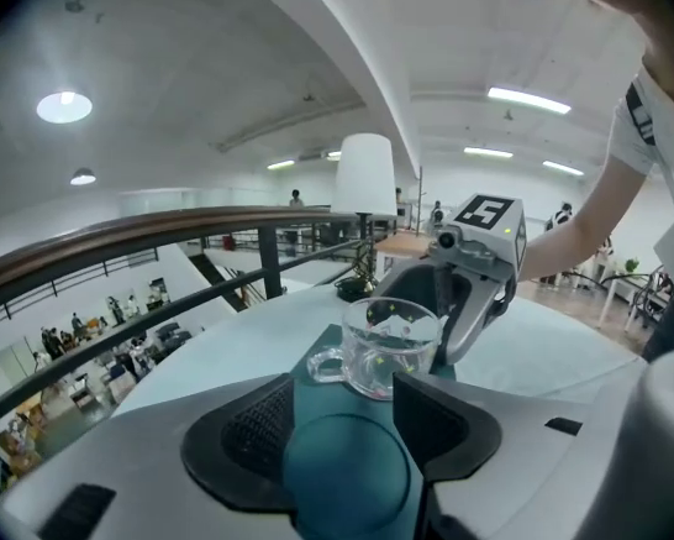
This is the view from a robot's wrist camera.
Quick one: how much further out is the spot at pixel column 180, row 319 than the spot at pixel column 424, row 291?
Options: 12.0 ft | 23.1 ft
12.0 ft
Which has the larger depth value, the spot at pixel column 448, row 147 or the spot at pixel column 454, row 131?
Options: the spot at pixel column 454, row 131 | the spot at pixel column 448, row 147
the spot at pixel column 448, row 147
For this image, determine the depth of the spot at pixel column 351, row 382.
Options: 0.4 ft | 0.3 ft
0.4 ft
quick q: the spot at pixel column 458, row 330 under 0.8 ft from the cam?
Options: Yes | No
Yes
How far away does the spot at pixel column 409, row 155 sit from the point where this was shot?
Options: 50.6 ft | 29.0 ft | 9.5 ft | 16.6 ft
9.5 ft
How far from the spot at pixel column 351, row 382 is the spot at pixel column 458, row 330?
Options: 0.6 ft | 0.3 ft | 0.1 ft | 0.2 ft
0.3 ft
For the log: distance between the spot at pixel column 454, row 131 and the spot at pixel column 409, row 155?
Options: 20.5 ft | 9.5 ft | 13.9 ft | 6.4 ft
6.4 ft
